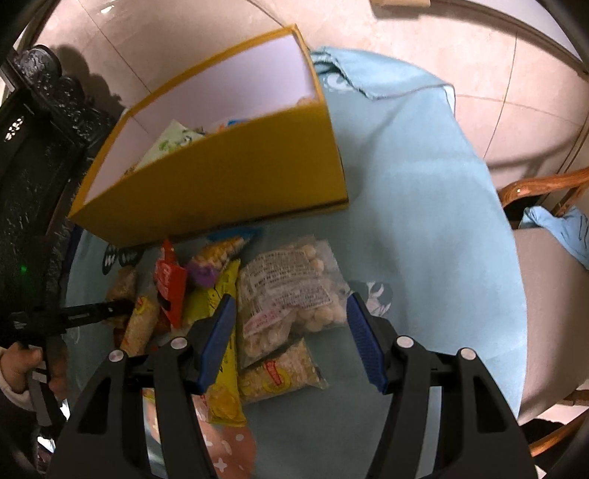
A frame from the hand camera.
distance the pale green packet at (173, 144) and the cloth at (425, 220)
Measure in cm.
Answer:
28.3
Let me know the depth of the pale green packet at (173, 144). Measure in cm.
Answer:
22.9
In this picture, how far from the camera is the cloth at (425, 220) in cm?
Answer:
17.5
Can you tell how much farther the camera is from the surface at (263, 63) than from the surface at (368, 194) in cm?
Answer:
4.5
